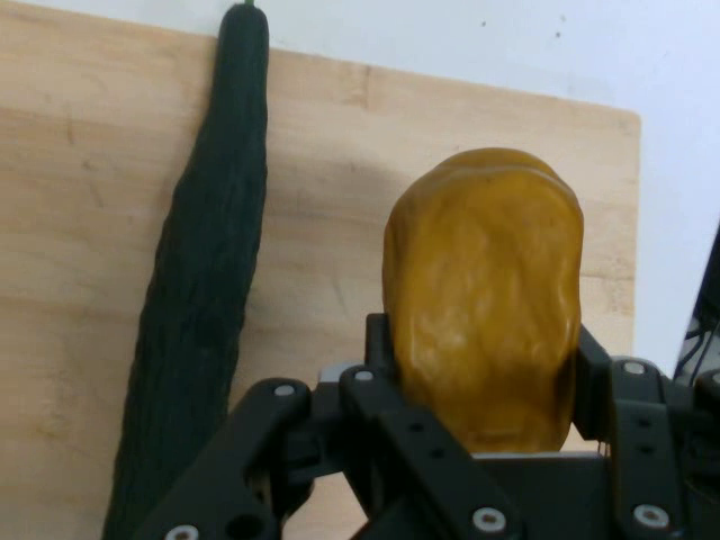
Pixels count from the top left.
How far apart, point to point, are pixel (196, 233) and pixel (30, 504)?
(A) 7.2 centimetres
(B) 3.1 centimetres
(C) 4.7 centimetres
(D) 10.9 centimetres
(D) 10.9 centimetres
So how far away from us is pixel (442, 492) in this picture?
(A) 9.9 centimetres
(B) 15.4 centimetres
(A) 9.9 centimetres
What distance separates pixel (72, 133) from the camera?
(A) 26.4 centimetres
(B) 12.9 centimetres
(A) 26.4 centimetres
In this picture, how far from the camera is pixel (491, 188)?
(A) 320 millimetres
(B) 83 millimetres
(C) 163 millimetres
(C) 163 millimetres
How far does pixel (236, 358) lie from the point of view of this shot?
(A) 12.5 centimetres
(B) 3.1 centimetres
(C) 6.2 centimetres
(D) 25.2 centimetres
(D) 25.2 centimetres
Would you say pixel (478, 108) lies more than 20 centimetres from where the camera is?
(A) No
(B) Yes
(B) Yes
